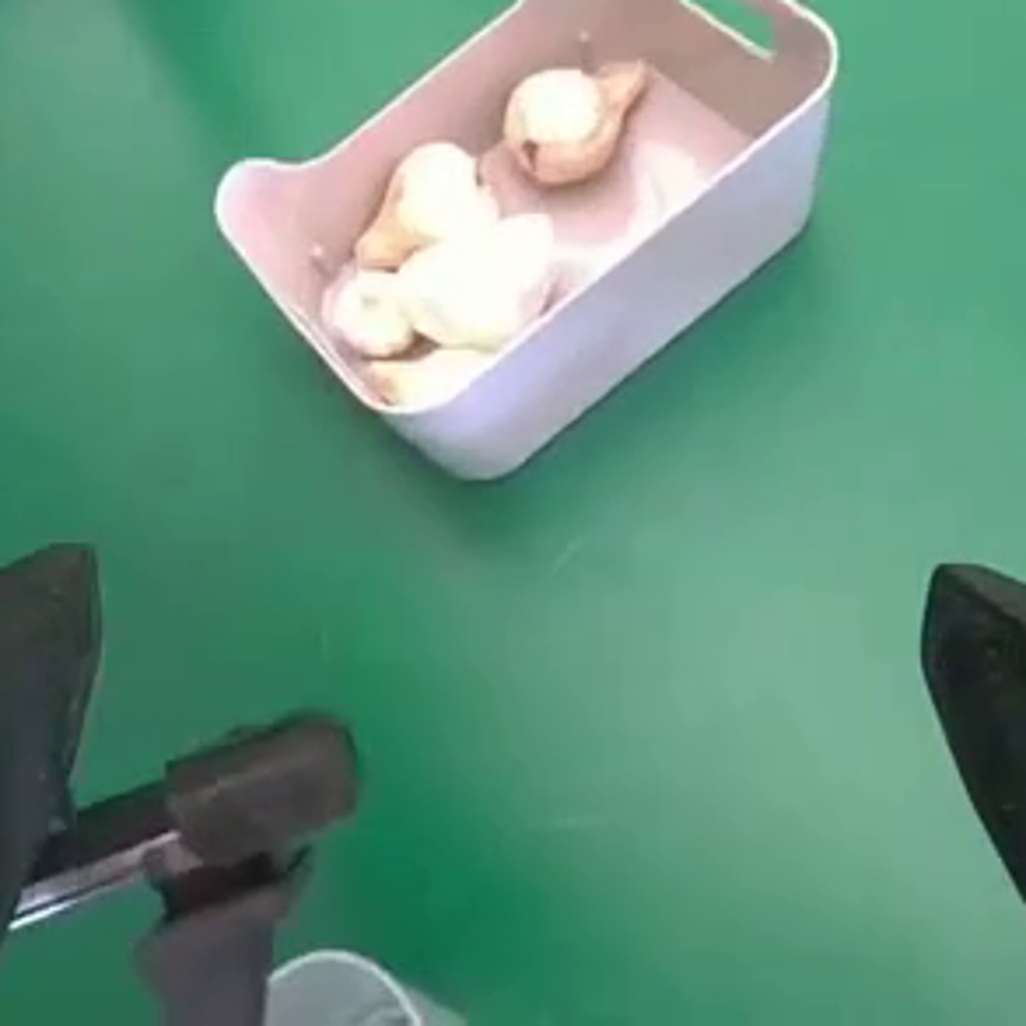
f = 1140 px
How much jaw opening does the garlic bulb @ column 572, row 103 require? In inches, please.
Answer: 1.8 in
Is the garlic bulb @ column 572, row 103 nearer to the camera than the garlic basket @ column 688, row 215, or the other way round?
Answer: the garlic basket
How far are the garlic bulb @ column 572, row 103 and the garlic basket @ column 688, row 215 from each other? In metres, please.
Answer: 0.100 m
